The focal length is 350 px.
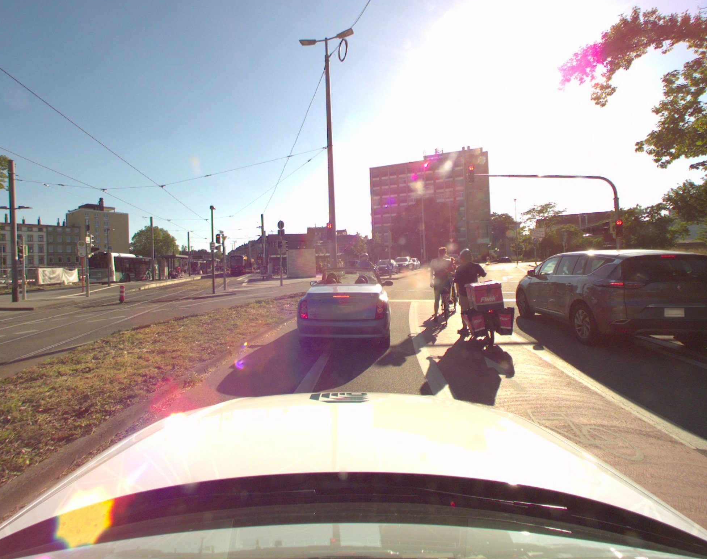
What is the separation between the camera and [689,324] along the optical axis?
551 cm

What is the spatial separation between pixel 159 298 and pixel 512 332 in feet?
56.2

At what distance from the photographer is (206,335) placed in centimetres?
683

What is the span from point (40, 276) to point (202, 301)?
28.6 m

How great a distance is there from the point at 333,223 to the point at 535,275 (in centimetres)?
975

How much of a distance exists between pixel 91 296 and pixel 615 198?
94.1 ft

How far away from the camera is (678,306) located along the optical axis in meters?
5.60

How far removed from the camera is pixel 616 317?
5.82 m

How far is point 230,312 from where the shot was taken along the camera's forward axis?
9545 mm

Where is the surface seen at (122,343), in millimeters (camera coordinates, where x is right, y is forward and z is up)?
(-4344, 6391, -1168)

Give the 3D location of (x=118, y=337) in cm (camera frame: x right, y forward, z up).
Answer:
(-486, 700, -116)

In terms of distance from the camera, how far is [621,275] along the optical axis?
5835 mm

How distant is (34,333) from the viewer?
8646 mm

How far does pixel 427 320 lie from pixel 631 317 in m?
4.10

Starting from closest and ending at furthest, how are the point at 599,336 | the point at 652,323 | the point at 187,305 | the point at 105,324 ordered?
1. the point at 652,323
2. the point at 599,336
3. the point at 105,324
4. the point at 187,305

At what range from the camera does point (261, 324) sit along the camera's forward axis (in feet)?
25.9

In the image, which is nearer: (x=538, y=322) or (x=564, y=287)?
(x=564, y=287)

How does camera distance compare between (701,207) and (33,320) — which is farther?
(701,207)

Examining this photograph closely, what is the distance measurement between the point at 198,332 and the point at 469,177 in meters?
14.2

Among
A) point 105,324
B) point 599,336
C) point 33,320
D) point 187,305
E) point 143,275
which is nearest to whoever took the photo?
point 599,336

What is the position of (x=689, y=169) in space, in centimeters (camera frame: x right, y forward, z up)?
(1293, 1418, 424)

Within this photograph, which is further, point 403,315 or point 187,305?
point 187,305

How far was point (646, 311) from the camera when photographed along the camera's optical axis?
5675 millimetres
